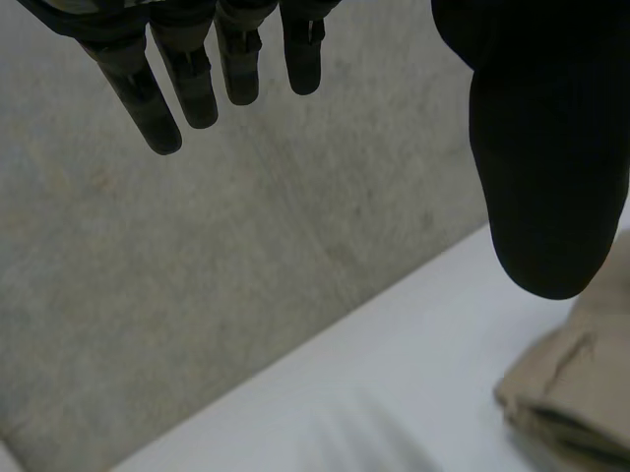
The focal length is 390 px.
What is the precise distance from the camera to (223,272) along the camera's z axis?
0.66 metres

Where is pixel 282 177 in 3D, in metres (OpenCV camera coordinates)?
(-0.059, -0.108, 0.673)

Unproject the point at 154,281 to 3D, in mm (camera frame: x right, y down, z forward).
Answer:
(-265, 70, 631)

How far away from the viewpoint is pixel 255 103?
657 millimetres

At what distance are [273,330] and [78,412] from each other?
0.33m

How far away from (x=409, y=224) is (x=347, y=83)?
0.28 metres

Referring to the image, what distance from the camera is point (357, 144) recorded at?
0.70 metres

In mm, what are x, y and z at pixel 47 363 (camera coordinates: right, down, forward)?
(-419, 194, 599)

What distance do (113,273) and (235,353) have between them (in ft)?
0.78

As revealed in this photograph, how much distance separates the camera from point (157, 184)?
0.62 m

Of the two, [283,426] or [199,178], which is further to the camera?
[199,178]

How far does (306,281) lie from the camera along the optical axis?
688 mm

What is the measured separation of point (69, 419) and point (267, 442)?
37.6 cm

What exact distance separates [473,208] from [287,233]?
1.229 ft

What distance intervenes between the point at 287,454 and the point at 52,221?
0.49 m

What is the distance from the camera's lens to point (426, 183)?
2.417 feet

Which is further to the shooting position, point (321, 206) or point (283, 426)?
point (321, 206)

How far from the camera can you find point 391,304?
2.031 feet

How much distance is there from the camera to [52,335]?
599 mm

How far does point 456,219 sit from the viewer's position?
0.75m
